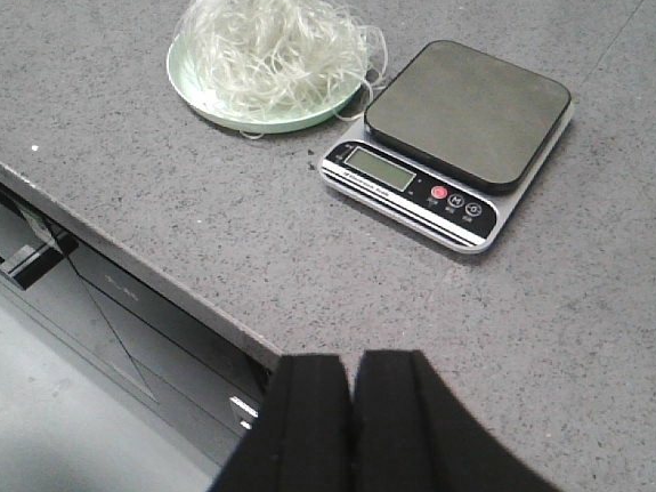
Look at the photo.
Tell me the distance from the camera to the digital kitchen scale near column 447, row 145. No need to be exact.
43 centimetres
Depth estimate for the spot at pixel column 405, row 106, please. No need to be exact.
46 centimetres
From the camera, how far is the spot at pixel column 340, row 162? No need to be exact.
44 centimetres
